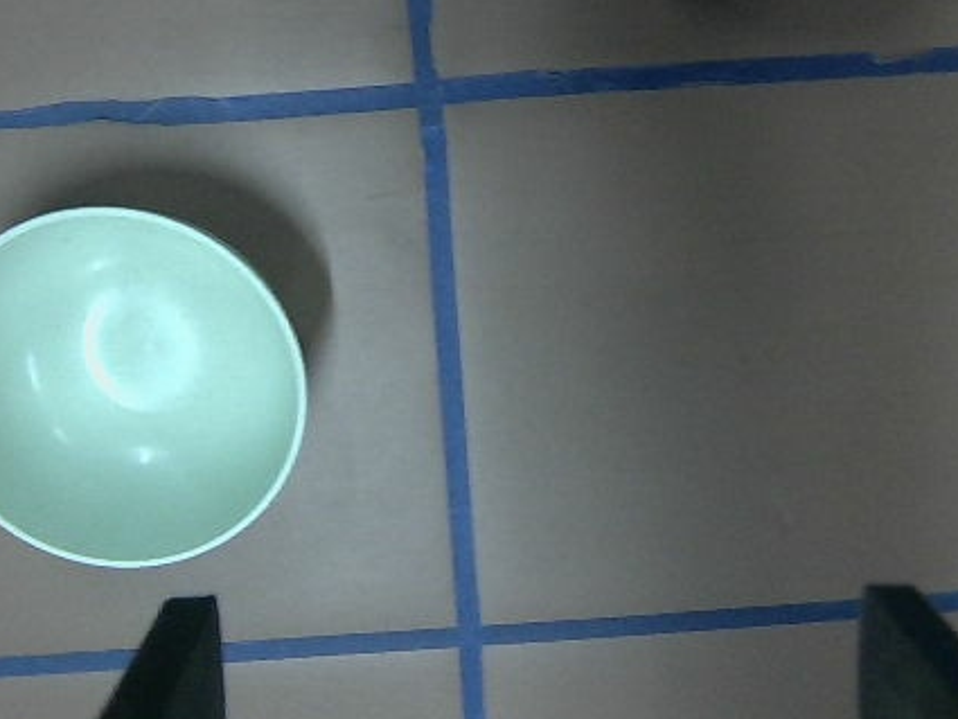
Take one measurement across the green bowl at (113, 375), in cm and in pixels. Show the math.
Physical span ≈ 13.3 cm
Edges: (113, 208), (113, 564)
Span in the image = 564 - 208 = 356 px
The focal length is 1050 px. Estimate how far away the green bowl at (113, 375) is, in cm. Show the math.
Depth = focal length × physical span / span in the image = 1050 × 13.3 / 356 = 39.2 cm
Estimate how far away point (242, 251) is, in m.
0.424
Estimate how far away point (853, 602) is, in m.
0.466
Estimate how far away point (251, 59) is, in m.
0.408
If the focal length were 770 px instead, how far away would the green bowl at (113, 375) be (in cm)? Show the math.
Depth = focal length × physical span / span in the image = 770 × 13.3 / 356 = 28.8 cm
